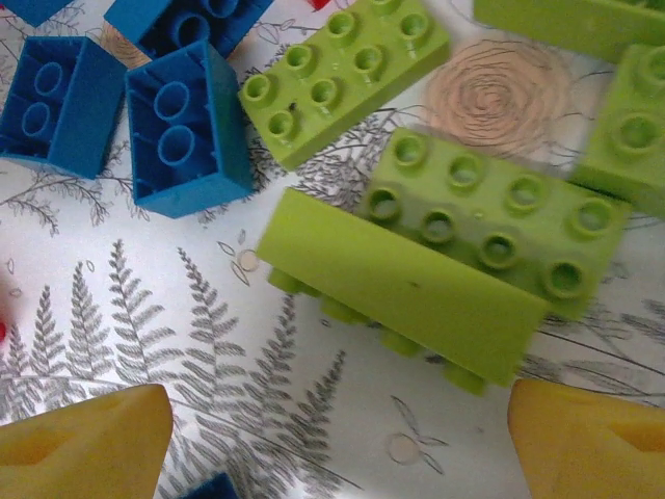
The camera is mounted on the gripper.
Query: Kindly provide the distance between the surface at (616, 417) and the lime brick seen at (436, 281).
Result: ~1.6 inches
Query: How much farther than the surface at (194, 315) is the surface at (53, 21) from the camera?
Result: ~1.9 inches
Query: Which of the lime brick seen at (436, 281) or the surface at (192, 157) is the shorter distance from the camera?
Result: The lime brick seen at (436, 281)
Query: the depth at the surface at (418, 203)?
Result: ~4.3 inches
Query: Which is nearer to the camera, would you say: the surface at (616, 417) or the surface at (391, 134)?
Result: The surface at (616, 417)
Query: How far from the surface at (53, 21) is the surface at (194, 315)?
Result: ~6.3 inches
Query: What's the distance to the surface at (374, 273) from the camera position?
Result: ~3.6 inches
